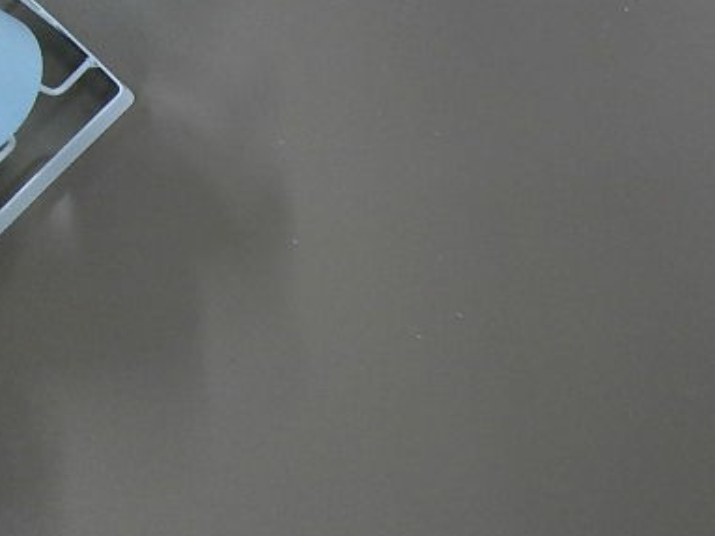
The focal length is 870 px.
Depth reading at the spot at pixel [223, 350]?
0.434 m.

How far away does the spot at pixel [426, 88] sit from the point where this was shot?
The camera is 0.435 m from the spot at pixel [426, 88].

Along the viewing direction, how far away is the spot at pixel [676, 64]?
Depth: 0.414 m.

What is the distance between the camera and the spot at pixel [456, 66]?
Its depth is about 0.434 m.

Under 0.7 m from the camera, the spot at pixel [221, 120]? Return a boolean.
True

